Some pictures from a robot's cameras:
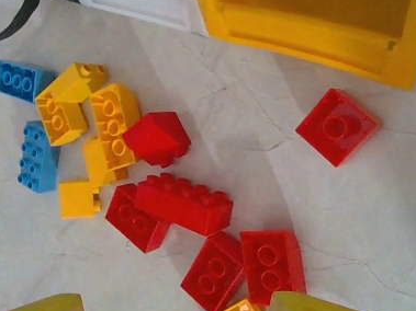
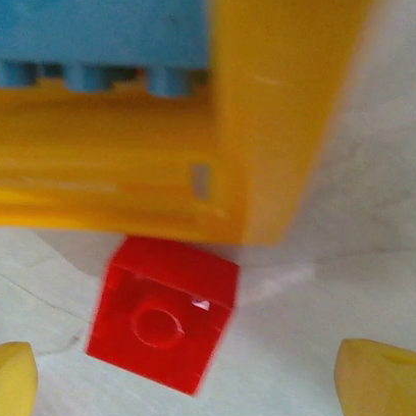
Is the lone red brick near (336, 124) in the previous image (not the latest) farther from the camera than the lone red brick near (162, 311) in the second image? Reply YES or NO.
YES
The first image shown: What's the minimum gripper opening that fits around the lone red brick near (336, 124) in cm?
3.2 centimeters
